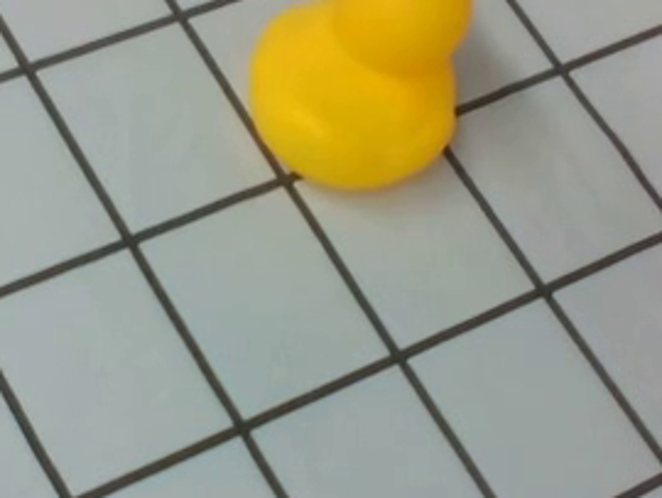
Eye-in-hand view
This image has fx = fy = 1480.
Tell me the distance between the camera and the spot at [592, 432]. Roughly is fine. About 396 millimetres.
I'd like the distance from the camera to the spot at [351, 246]. Roughly is fine. I'd estimate 404 millimetres.
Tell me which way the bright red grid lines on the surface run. The grid lines are dark, not red.
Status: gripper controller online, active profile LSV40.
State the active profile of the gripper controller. LSV40
how far away is the yellow duck at [369, 69] from the camera in this shot
Roughly is fine. Maybe 390 millimetres.
I want to know how far the spot at [570, 352] is from the camera. Roughly is fine. Around 408 millimetres.
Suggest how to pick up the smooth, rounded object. Grip its body gently from both sides.
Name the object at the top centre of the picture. A yellow toy duck
